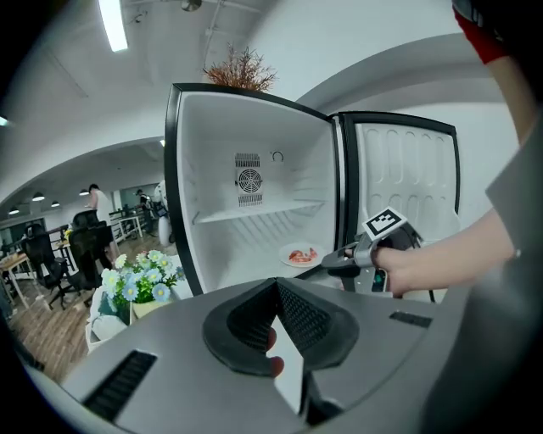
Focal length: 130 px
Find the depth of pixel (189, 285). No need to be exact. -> 8 inches
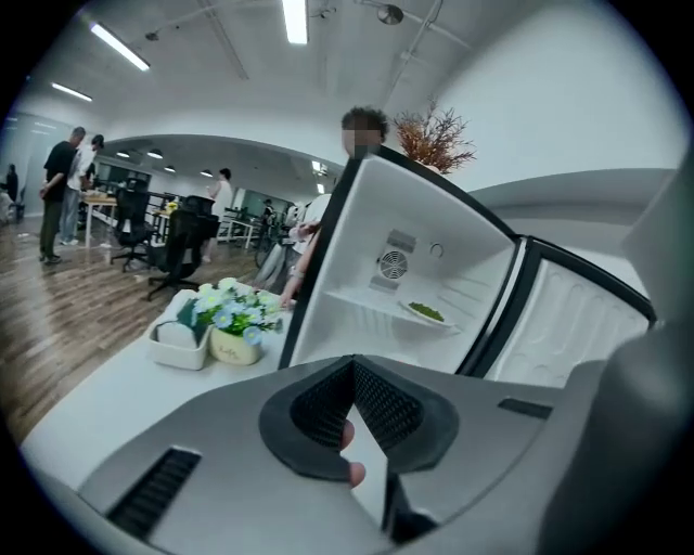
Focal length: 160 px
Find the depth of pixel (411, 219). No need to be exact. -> 17 inches
